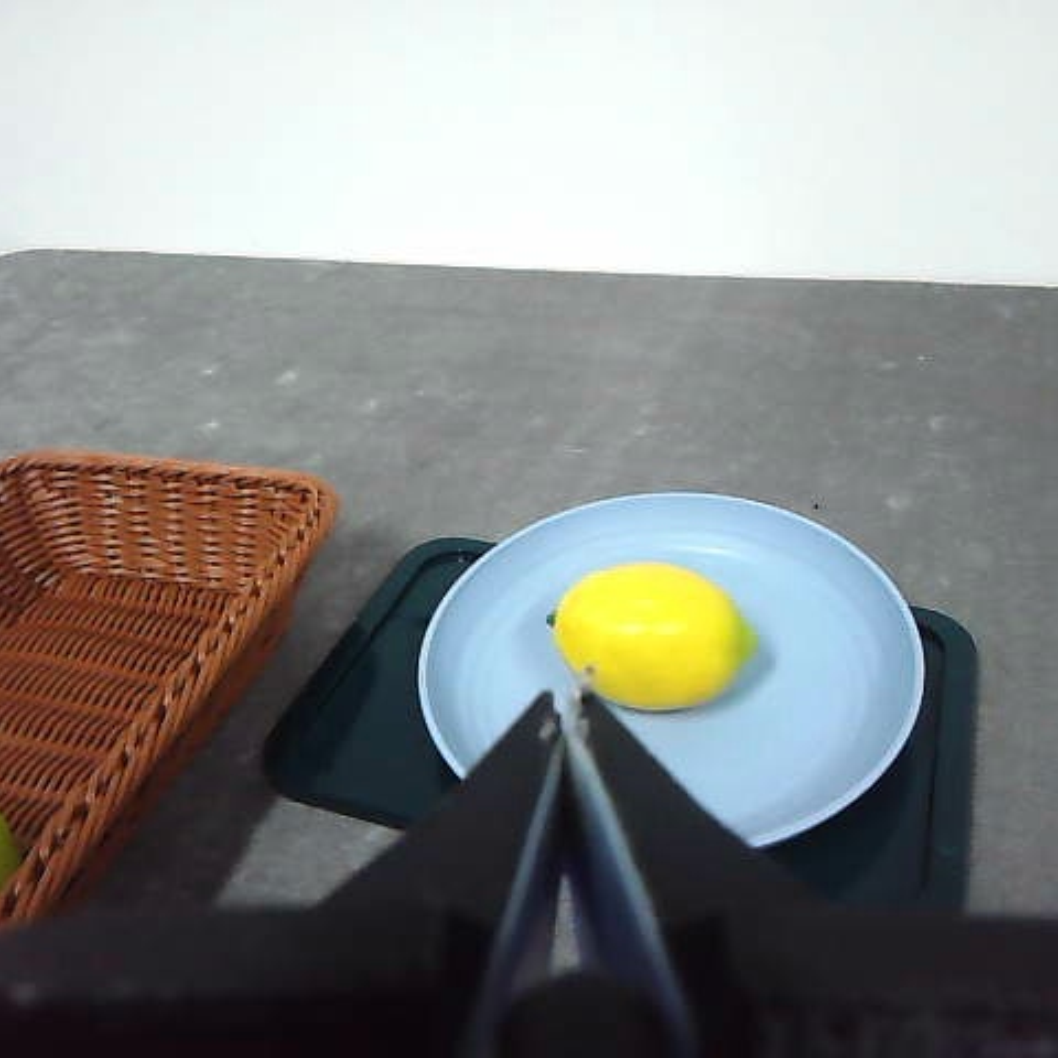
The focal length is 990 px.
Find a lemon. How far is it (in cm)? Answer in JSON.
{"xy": [662, 638], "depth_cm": 36.7}
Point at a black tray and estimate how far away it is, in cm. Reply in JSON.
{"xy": [349, 750], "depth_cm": 39.9}
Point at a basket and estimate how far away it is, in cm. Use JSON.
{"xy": [49, 640], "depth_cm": 46.5}
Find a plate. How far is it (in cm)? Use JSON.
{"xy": [814, 721], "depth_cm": 38.2}
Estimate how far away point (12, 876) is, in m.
0.292
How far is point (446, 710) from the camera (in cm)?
39.0
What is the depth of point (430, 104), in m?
0.752
